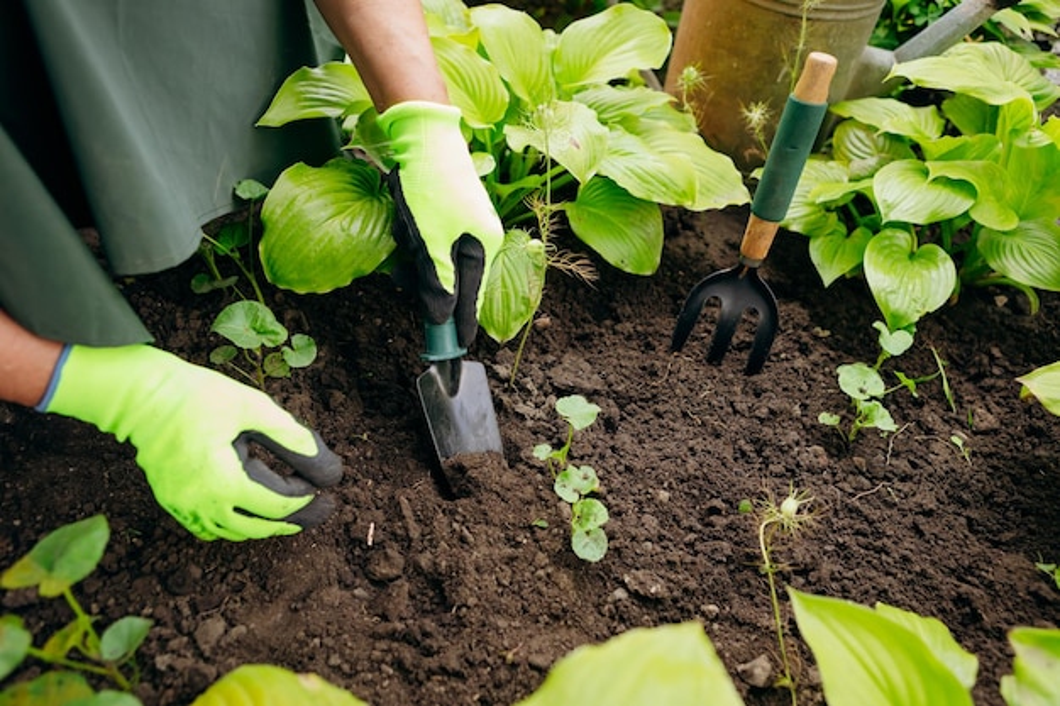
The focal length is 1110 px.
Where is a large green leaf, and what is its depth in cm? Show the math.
Pixel: (325, 226)
Edge pixels: (268, 278), (378, 176)
Apparent size = sqrt((378 - 268)**2 + (278 - 176)**2) = 150 px
True size ~ 11.8 cm
Distance from the camera = focal length * true size / apparent size = 1110 * 11.8 / 150 = 87.3 cm
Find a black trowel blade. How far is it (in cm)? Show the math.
Pixel: (459, 408)
Edge pixels: (442, 361), (474, 452)
Apparent size = sqrt((474 - 442)**2 + (452 - 361)**2) = 96 px
True size ~ 7.4 cm
Distance from the camera = focal length * true size / apparent size = 1110 * 7.4 / 96 = 85.6 cm
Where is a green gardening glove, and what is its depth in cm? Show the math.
Pixel: (200, 441)
Edge pixels: (61, 359), (325, 515)
Apparent size = sqrt((325 - 61)**2 + (515 - 359)**2) = 307 px
True size ~ 20.1 cm
Distance from the camera = focal length * true size / apparent size = 1110 * 20.1 / 307 = 72.7 cm
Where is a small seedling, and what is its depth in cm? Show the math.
Pixel: (248, 310)
Edge pixels: (236, 185), (263, 388)
Apparent size = sqrt((263 - 236)**2 + (388 - 185)**2) = 205 px
True size ~ 15.3 cm
Distance from the camera = focal length * true size / apparent size = 1110 * 15.3 / 205 = 82.8 cm
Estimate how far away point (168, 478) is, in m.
0.720
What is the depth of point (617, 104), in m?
1.012
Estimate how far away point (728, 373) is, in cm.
94.2
